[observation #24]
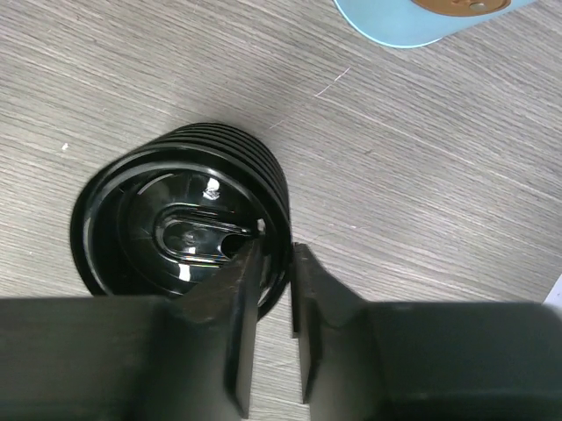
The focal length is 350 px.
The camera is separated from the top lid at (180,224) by 14.4 centimetres.
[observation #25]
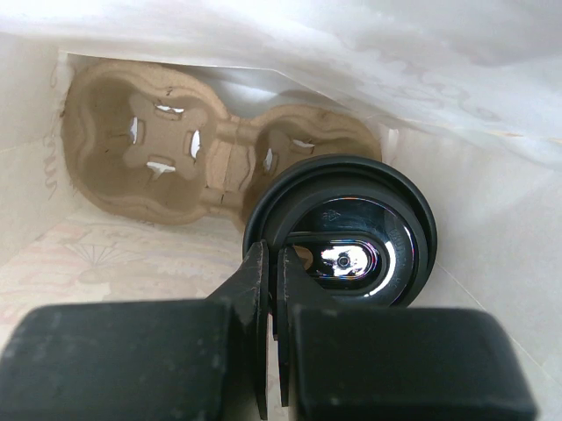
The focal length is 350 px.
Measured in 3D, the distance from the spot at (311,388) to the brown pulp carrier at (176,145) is 26.3 centimetres.
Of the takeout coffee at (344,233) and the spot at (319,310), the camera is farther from the takeout coffee at (344,233).
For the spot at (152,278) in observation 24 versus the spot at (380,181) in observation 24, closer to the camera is the spot at (152,278) in observation 24.
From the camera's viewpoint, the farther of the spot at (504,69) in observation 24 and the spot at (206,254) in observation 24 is the spot at (504,69) in observation 24.
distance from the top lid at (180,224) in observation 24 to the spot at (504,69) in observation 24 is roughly 23.1 centimetres
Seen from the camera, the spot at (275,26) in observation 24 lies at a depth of 20.2 centimetres.
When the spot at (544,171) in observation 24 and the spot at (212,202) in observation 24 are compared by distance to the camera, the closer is the spot at (212,202) in observation 24.
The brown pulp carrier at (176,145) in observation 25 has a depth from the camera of 27.0 centimetres.
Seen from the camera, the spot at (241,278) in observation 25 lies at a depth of 9.9 centimetres.
